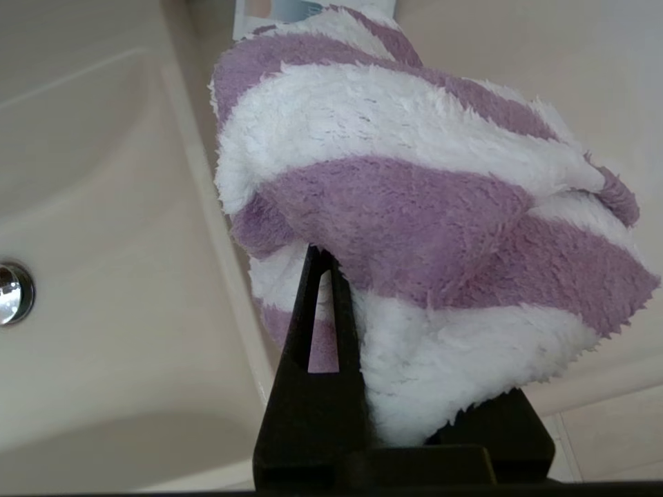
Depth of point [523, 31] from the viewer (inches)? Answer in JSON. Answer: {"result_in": 13.1}
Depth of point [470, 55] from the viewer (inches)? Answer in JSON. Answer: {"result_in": 13.3}
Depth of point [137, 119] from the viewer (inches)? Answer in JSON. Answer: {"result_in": 13.0}
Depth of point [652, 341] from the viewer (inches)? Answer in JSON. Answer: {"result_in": 12.2}
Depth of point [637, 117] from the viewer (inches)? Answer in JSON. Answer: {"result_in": 12.5}
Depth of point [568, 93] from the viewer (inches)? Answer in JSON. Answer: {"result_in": 12.9}
